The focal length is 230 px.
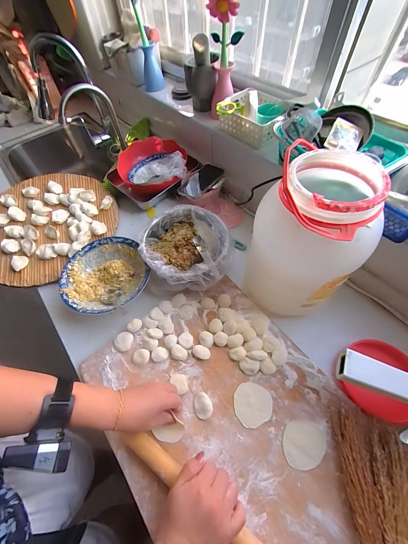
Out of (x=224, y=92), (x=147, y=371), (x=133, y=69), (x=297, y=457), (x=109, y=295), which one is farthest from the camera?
(x=133, y=69)

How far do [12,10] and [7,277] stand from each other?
1.160 metres

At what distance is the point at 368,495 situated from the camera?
13.02 inches

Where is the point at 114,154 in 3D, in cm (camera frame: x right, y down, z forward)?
(-35.0, -45.8, 89.2)

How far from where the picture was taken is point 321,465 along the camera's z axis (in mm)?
376

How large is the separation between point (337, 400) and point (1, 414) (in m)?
0.490

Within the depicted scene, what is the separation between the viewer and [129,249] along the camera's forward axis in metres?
0.582

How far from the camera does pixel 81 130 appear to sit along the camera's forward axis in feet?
3.534

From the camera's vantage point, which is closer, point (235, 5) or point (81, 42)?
point (235, 5)

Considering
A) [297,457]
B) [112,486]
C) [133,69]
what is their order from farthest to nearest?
[112,486] > [133,69] > [297,457]

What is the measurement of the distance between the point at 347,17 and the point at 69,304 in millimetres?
748

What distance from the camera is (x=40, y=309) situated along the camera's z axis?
1.769 meters

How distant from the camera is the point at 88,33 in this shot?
78.1 cm

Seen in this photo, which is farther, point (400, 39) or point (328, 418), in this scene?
point (400, 39)

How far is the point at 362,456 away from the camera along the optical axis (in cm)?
35.4

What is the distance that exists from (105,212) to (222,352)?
0.517 m

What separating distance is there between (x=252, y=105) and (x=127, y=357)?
61.7 centimetres

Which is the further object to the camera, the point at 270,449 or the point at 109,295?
the point at 109,295

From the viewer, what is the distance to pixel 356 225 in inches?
12.15

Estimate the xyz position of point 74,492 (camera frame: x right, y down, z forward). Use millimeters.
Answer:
(-230, 387, 405)

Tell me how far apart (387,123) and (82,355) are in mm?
797

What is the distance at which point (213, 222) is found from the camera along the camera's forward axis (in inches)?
22.28

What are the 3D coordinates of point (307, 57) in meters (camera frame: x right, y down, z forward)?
(0.306, -0.645, 0.714)
